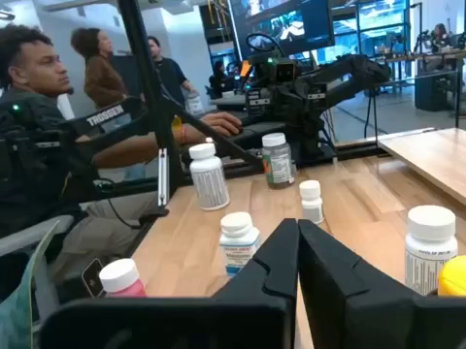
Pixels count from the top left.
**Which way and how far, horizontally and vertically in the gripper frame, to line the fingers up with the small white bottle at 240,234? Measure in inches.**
Left 1.8 inches, down 5.8 inches.

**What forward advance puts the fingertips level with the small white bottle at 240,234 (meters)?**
Around 0.242 meters.

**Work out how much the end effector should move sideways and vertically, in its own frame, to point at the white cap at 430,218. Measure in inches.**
Right 5.8 inches, down 3.6 inches.

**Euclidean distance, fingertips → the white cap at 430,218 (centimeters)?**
Around 24.8 centimeters.

